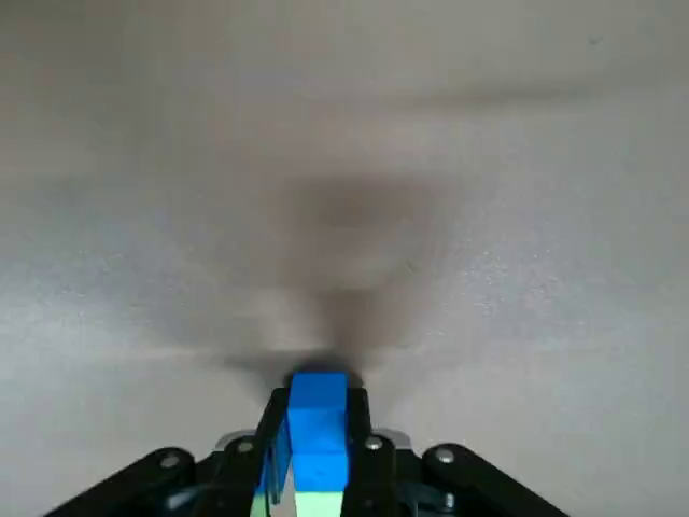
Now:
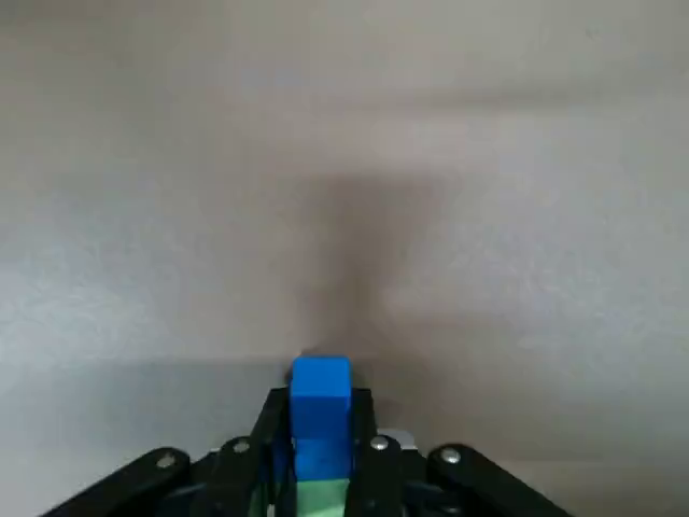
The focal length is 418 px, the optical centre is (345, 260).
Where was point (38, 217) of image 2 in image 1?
[46, 238]
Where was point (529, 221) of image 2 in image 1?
[536, 230]
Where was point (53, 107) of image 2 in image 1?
[59, 130]
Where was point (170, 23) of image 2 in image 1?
[174, 44]
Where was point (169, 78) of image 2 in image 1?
[174, 98]
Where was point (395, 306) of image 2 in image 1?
[404, 317]
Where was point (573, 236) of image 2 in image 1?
[580, 244]
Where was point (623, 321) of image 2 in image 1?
[632, 326]
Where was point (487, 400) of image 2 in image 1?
[497, 406]
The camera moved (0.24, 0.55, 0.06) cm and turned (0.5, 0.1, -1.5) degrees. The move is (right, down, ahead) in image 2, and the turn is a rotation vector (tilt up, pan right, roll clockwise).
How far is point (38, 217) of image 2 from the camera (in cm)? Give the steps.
Same point in image 1: (46, 238)
Lens distortion: small
Without the rotation = (46, 238) rotated by (-0.5, -0.1, 1.5) degrees = (46, 234)
Parallax in y = 234 − 217 = 17 px
Pixels from centre = 234 − 260 = -26 px
Depth = (focal length × move down − pixels from centre × move ahead) ÷ parallax = (418 × 0.55 − (-26) × 0.06) ÷ 17 = (229.9 − (-1.56)) ÷ 17 = 231.46 ÷ 17 = 13.6 cm
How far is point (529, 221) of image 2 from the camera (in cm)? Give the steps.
Same point in image 1: (536, 230)
Lens distortion: small
Without the rotation = (536, 230) rotated by (-0.5, -0.1, 1.5) degrees = (536, 239)
Parallax in y = 239 − 221 = 18 px
Pixels from centre = 239 − 260 = -21 px
Depth = (focal length × move down − pixels from centre × move ahead) ÷ parallax = (418 × 0.55 − (-21) × 0.06) ÷ 18 = (229.9 − (-1.26)) ÷ 18 = 231.16 ÷ 18 = 12.8 cm
